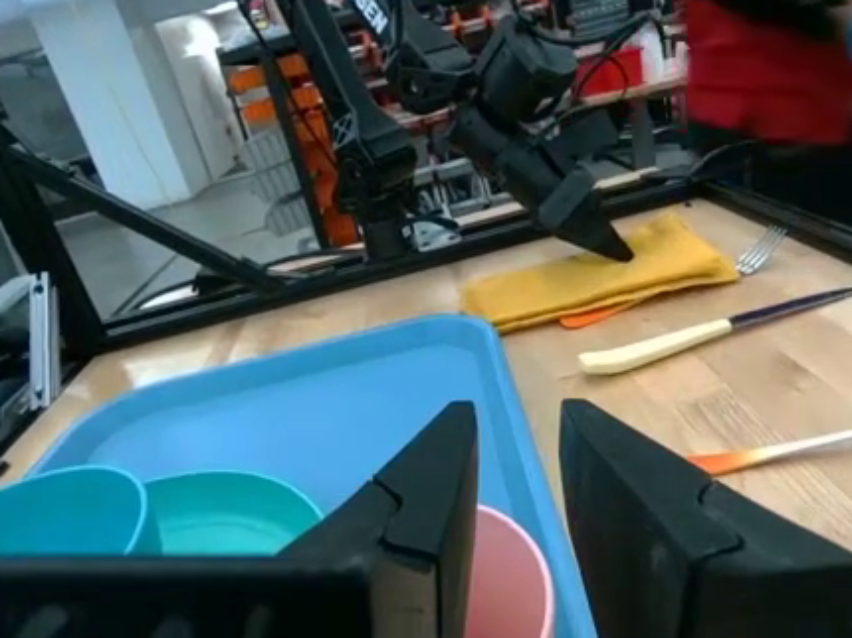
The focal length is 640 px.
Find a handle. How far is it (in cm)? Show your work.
Pixel: (623, 359)
Edge pixels: (580, 368), (732, 330)
Span in the image = sqrt((732 - 580)^2 + (368 - 330)^2) = 157 px
Real span ≈ 11.2 cm
Distance = focal length * real span / span in the image = 640 * 11.2 / 157 = 45.7 cm
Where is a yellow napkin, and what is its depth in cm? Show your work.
Pixel: (575, 284)
Edge pixels: (464, 300), (707, 244)
Span in the image = sqrt((707 - 464)^2 + (300 - 244)^2) = 249 px
Real span ≈ 21.7 cm
Distance = focal length * real span / span in the image = 640 * 21.7 / 249 = 55.8 cm
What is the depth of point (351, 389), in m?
0.495
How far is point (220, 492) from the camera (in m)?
0.362
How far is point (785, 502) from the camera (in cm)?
29.4
